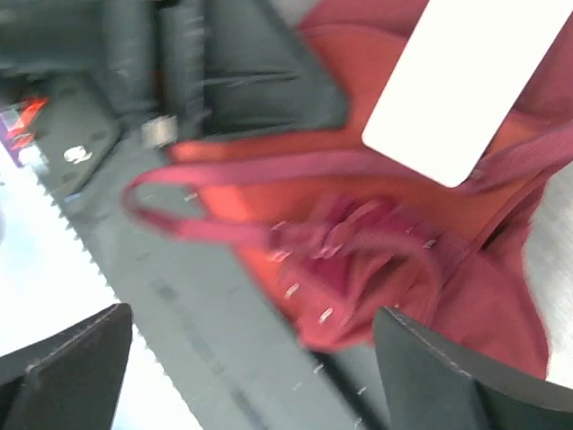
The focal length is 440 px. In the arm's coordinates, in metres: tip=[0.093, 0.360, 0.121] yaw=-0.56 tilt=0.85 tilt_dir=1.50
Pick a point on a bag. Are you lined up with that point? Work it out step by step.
Bag: at (353, 236)
Going straight down, the gripper lands at: (305, 286)
Offset right in the image ≈ 0.024 m
Offset up in the image ≈ 0.024 m
Image right, in the arm's axes = (cos(yaw), sin(yaw)) = (cos(-0.56), sin(-0.56)) = (0.847, -0.531)
Image up, in the arm's axes = (-sin(yaw), cos(yaw)) = (0.531, 0.847)
Move = offset right × image right + offset up × image up = 0.024 × (0.847, -0.531) + 0.024 × (0.531, 0.847) = (0.033, 0.008) m
New position = tip + move = (0.093, 0.360) + (0.033, 0.008) = (0.126, 0.368) m
Distance to move = √(0.033² + 0.008²) = 0.034 m
Lined up (within 0.02 m)? 0.034 ≥ 0.02, so no
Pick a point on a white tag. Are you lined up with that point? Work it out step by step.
White tag: at (478, 45)
Going straight down, the gripper lands at: (305, 286)
Offset right in the image ≈ 0.061 m
Offset up in the image ≈ 0.094 m
Image right, in the arm's axes = (cos(yaw), sin(yaw)) = (cos(-0.56), sin(-0.56)) = (0.847, -0.531)
Image up, in the arm's axes = (-sin(yaw), cos(yaw)) = (0.531, 0.847)
Move = offset right × image right + offset up × image up = 0.061 × (0.847, -0.531) + 0.094 × (0.531, 0.847) = (0.102, 0.047) m
New position = tip + move = (0.093, 0.360) + (0.102, 0.047) = (0.195, 0.407) m
Distance to move = √(0.102² + 0.047²) = 0.112 m
Lined up (within 0.02 m)? 0.112 ≥ 0.02, so no
